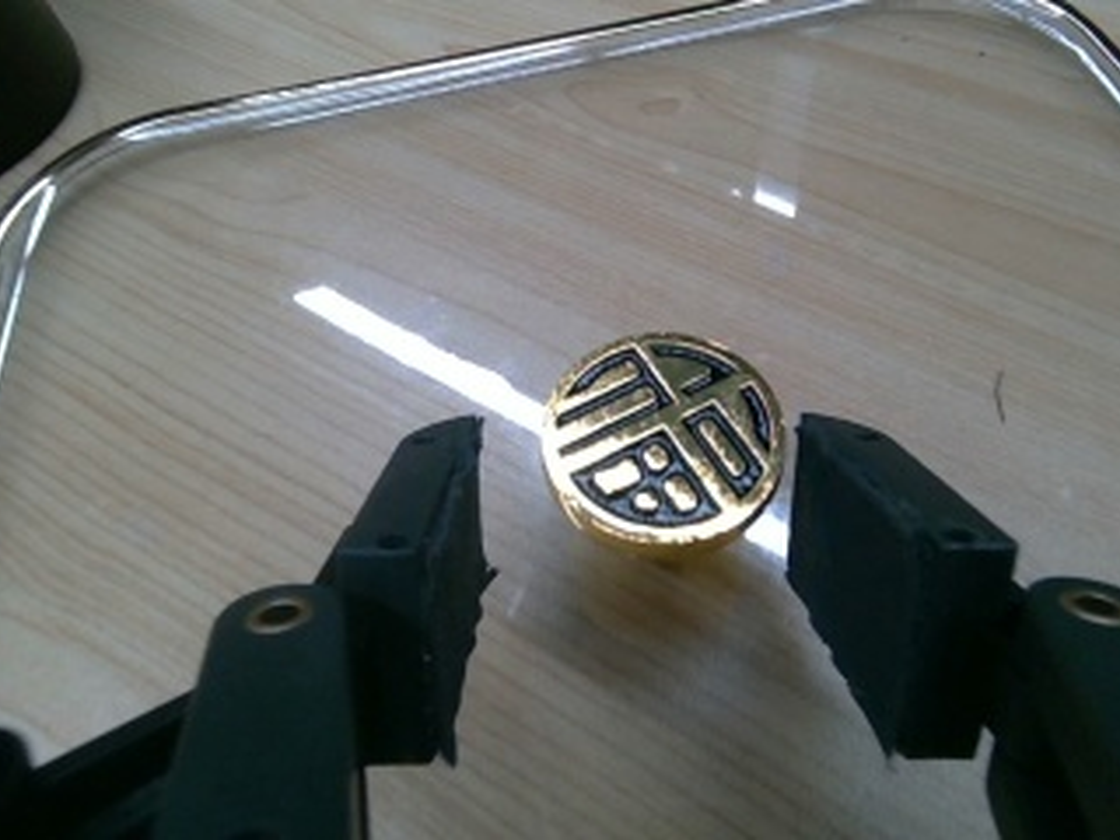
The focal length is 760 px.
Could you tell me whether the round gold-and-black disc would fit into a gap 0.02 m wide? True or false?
false
